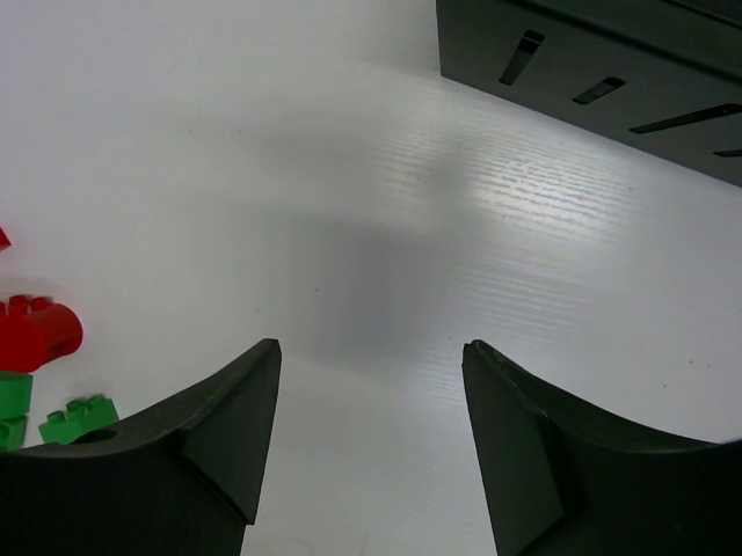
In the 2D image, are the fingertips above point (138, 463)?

Yes.

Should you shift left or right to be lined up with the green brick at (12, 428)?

Left, judging by the image.

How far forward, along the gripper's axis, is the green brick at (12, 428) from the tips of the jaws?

Estimated 5.5 cm.

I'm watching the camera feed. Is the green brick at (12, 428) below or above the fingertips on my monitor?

In the image, the green brick at (12, 428) is below the fingertips.

